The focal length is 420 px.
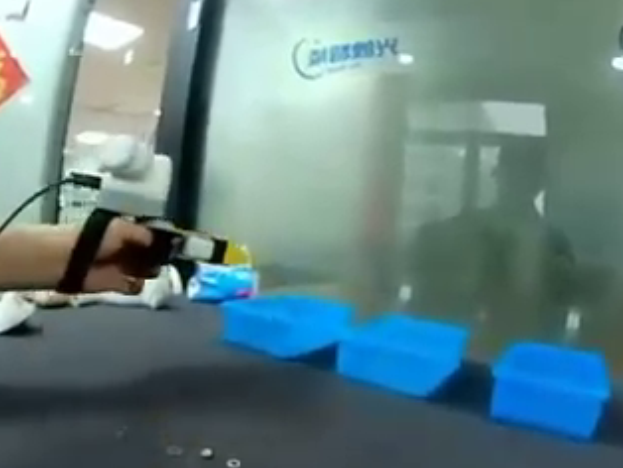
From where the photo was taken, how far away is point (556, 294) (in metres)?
0.561

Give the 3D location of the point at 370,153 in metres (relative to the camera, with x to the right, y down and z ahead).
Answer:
(0.107, -0.148, 0.757)

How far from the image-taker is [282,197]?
867 millimetres

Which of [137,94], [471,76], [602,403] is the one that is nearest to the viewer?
[602,403]

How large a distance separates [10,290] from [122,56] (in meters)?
1.415

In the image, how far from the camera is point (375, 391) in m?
0.410

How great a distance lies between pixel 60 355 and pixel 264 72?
74.4 centimetres

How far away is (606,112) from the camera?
0.521m

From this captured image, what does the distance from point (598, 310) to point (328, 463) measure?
497 millimetres

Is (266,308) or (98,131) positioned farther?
(98,131)

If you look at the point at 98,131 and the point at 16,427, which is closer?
the point at 16,427

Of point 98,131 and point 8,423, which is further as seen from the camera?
point 98,131

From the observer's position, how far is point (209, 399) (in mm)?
347

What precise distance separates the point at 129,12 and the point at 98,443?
65.99 inches

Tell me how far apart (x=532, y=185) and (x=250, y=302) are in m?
0.466

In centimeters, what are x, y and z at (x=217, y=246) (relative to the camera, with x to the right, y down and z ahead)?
(-9.4, 1.2, 41.4)

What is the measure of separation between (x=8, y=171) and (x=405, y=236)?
1.594m

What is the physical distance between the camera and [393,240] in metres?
0.724

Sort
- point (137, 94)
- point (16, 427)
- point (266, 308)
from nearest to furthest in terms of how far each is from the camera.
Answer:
point (16, 427), point (266, 308), point (137, 94)

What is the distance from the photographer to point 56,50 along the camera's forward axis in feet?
4.928

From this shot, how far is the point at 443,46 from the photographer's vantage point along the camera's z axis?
0.679 meters

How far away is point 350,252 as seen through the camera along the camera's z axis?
0.772m

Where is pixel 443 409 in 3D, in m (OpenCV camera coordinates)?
(0.131, 0.168, 0.371)
